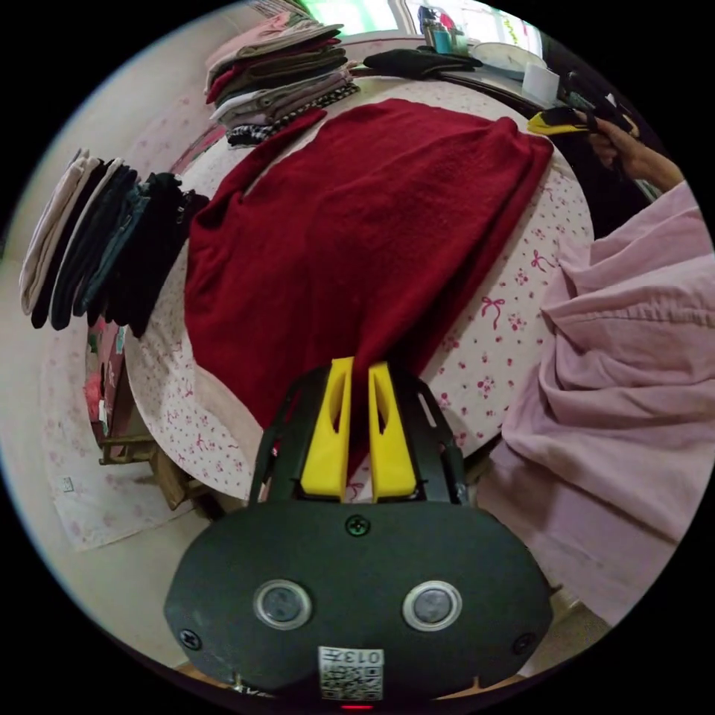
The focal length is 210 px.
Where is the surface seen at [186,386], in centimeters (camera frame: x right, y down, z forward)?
(-34.0, 4.5, 32.6)

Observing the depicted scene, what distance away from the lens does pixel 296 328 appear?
0.846ft

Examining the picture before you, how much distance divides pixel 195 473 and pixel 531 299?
629 mm

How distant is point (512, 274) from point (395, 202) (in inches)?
6.76

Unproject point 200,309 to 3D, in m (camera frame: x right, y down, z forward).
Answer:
(-0.280, -0.094, 0.299)

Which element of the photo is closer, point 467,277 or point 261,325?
point 467,277

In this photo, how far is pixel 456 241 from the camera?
0.201m

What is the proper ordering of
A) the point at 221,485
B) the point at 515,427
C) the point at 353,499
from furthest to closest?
the point at 221,485, the point at 353,499, the point at 515,427

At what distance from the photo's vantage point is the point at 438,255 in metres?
0.206

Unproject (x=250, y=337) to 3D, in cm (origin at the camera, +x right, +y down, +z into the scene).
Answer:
(-15.6, -3.6, 27.5)

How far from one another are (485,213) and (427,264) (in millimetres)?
115

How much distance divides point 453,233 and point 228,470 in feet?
1.567

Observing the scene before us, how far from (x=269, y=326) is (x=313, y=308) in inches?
2.88

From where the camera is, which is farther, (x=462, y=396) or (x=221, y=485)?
(x=221, y=485)

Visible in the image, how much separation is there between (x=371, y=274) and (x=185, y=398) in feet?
1.349

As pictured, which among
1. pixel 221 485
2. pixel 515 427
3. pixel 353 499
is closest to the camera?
pixel 515 427

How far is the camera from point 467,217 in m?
0.201

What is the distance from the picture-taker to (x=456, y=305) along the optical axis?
21.3cm

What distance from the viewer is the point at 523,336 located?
199 mm

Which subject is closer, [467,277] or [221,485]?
[467,277]

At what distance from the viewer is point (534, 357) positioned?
0.194 meters

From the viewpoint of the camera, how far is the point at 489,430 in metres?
0.202

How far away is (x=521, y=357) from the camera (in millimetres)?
198
